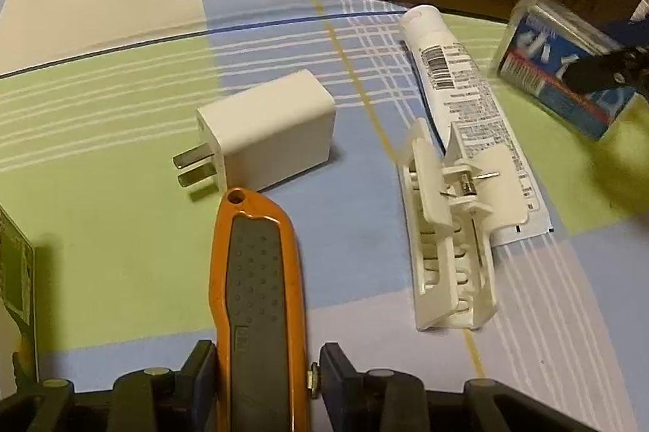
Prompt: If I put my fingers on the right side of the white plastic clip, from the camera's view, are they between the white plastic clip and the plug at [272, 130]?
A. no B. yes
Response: A.

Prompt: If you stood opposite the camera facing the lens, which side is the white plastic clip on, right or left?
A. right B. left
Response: B.

